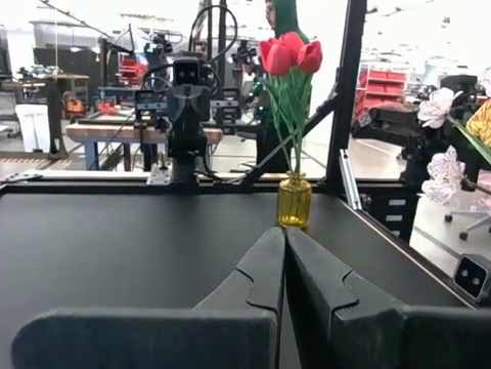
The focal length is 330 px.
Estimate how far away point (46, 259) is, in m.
0.458
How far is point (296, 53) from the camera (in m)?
0.448
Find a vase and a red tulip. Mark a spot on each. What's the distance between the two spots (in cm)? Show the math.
Vase: pixel (296, 190), depth ≈ 58.7 cm
Red tulip: pixel (309, 57), depth ≈ 42.7 cm
Difference across the image ≈ 17.2 cm
Depth difference = 58.7 - 42.7 = 16.0 cm
Distance = √(difference across the image² + depth difference²) = √(17.2² + 16.0²) = 23.5 cm
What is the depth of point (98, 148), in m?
1.794
